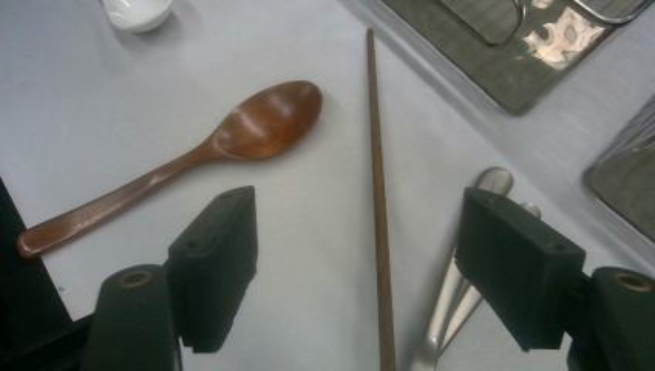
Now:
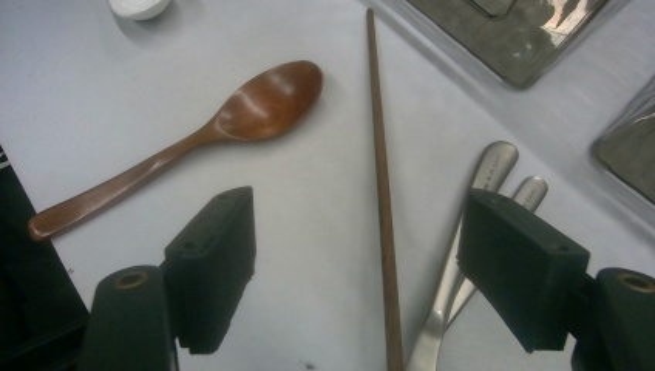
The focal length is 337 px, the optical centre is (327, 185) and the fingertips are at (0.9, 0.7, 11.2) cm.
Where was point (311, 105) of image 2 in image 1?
[309, 126]
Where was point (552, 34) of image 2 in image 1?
[548, 64]
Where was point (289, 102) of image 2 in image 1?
[287, 122]
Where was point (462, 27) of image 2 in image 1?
[461, 51]
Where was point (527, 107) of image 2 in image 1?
[522, 133]
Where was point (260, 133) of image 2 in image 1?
[258, 153]
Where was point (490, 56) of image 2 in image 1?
[487, 81]
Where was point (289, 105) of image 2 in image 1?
[287, 125]
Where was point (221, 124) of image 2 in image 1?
[219, 142]
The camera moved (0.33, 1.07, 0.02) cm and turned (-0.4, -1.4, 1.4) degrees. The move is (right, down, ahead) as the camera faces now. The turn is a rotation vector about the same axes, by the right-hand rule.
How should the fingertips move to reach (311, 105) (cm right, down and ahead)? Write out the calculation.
Same point in image 1: (309, 126)
Lens distortion: small
Without the rotation = (309, 126) rotated by (0.4, 1.4, -1.4) degrees = (316, 124)
Disparity in y = 124 - 105 = 19 px
Pixels from centre = 124 - 185 = -61 px
Depth = (focal length * move down - pixels from centre * move ahead) / disparity = (337 * 1.07 - (-61) * 0.02) / 19 = (360.59 - (-1.22)) / 19 = 361.81 / 19 = 19.0 cm
Right of the camera = (x - centre x) * depth / focal length = (311 - 327) * 19.0 / 337 = -0.9 cm
Down from the camera = (y - centre y) * depth / focal length = (105 - 185) * 19.0 / 337 = -4.5 cm
Offset = (right, down, depth) - fingertips = (-0.9, -4.5, 19.0) - (0.9, 0.7, 11.2) = (-1.8, -5.2, 7.8) cm
Is that point where the fingertips would close? no
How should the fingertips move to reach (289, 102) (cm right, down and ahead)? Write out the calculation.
Same point in image 1: (287, 122)
Lens distortion: small
Without the rotation = (287, 122) rotated by (0.4, 1.4, -1.4) degrees = (294, 121)
Disparity in y = 121 - 102 = 19 px
Pixels from centre = 121 - 185 = -64 px
Depth = (focal length * move down - pixels from centre * move ahead) / disparity = (337 * 1.07 - (-64) * 0.02) / 19 = (360.59 - (-1.28)) / 19 = 361.87 / 19 = 19.0 cm
Right of the camera = (x - centre x) * depth / focal length = (289 - 327) * 19.0 / 337 = -2.1 cm
Down from the camera = (y - centre y) * depth / focal length = (102 - 185) * 19.0 / 337 = -4.7 cm
Offset = (right, down, depth) - fingertips = (-2.1, -4.7, 19.0) - (0.9, 0.7, 11.2) = (-3.0, -5.4, 7.8) cm
Is that point where the fingertips would close? no
